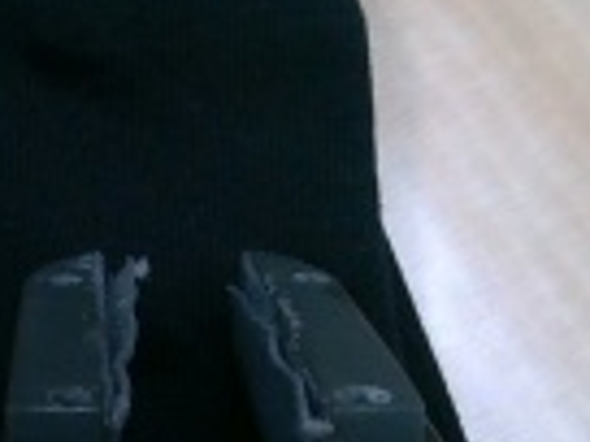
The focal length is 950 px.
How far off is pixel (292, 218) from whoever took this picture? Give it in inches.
4.2 inches, roughly.

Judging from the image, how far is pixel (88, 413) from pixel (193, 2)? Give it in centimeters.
Roughly 6.7 centimeters.

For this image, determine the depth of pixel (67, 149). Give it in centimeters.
I'd estimate 11.2 centimeters.

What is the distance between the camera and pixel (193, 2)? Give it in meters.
The depth is 0.123 meters.

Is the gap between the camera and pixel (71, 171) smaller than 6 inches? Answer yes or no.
yes

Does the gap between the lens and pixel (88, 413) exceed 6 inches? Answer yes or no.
no

